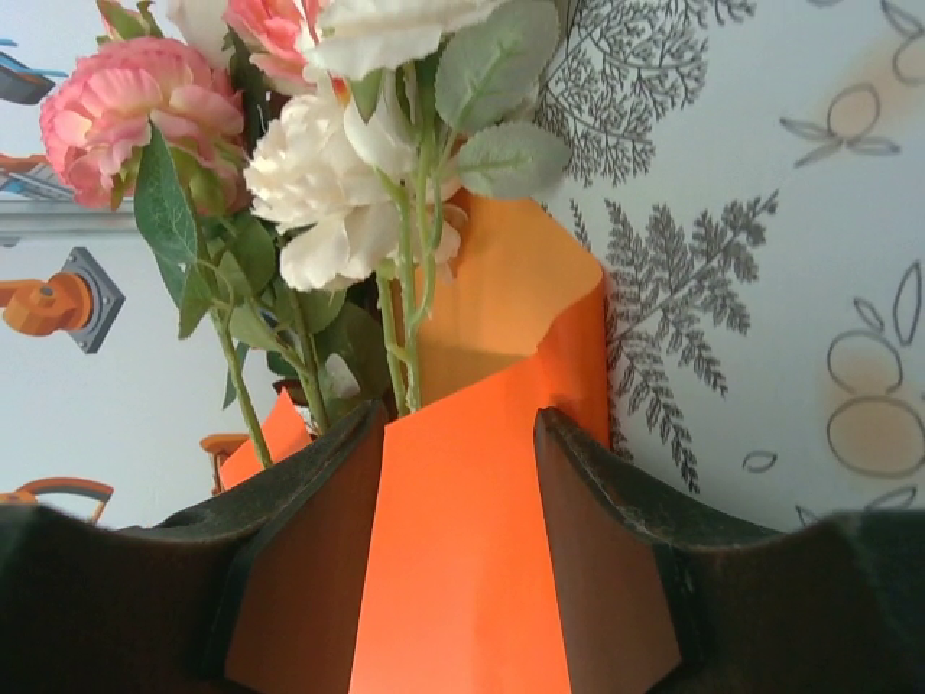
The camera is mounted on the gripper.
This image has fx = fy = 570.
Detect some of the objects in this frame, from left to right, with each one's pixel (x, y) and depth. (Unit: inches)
- white artificial flower: [341, 250], 6.8 in
- white artificial flower: [385, 142], 5.8 in

